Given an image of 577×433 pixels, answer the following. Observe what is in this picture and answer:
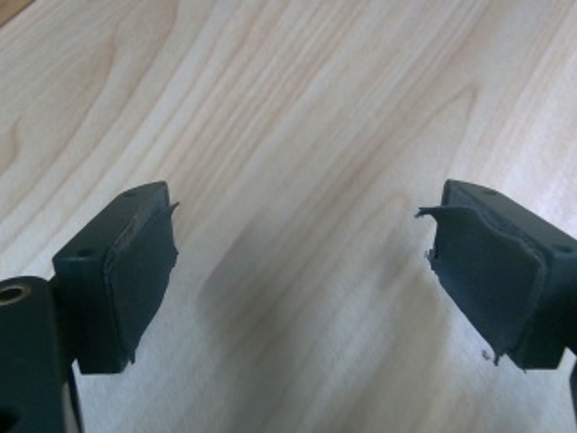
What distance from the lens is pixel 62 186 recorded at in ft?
0.433

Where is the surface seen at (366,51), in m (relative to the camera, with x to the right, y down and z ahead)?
(0.029, -0.061, 0.144)

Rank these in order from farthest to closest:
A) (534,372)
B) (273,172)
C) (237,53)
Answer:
(237,53), (273,172), (534,372)

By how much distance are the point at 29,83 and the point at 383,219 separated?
143mm

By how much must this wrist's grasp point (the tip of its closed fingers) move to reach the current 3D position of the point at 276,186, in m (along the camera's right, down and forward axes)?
(-0.006, -0.005, 0.018)

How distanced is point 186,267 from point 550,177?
0.114 m

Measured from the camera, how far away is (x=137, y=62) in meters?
0.150

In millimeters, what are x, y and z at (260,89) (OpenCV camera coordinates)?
(-10, -46, 141)

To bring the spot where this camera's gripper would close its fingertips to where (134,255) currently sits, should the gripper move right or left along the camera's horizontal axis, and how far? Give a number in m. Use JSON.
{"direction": "left", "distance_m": 0.034}

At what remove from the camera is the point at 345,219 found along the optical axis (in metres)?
0.120

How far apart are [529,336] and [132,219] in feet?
0.265

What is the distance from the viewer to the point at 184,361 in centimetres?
10.9

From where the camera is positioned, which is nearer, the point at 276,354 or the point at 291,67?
the point at 276,354

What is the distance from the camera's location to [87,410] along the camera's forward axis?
0.345ft

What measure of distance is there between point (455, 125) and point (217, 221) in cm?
8.4

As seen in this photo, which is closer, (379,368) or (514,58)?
(379,368)

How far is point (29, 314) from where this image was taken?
61 mm

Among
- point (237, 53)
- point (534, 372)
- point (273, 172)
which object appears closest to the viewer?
point (534, 372)

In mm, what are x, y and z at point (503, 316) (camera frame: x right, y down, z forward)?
(43, 20, 78)

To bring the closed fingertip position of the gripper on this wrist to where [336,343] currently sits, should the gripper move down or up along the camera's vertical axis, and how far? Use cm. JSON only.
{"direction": "down", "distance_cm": 3.9}

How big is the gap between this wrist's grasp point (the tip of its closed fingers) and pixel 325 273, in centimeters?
2.4

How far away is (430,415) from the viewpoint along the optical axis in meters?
0.100

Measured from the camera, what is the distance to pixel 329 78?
0.140 m

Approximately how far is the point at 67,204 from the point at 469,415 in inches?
5.31

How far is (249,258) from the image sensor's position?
0.387 feet

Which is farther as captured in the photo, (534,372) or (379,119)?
(379,119)

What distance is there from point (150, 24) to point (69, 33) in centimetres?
3.4
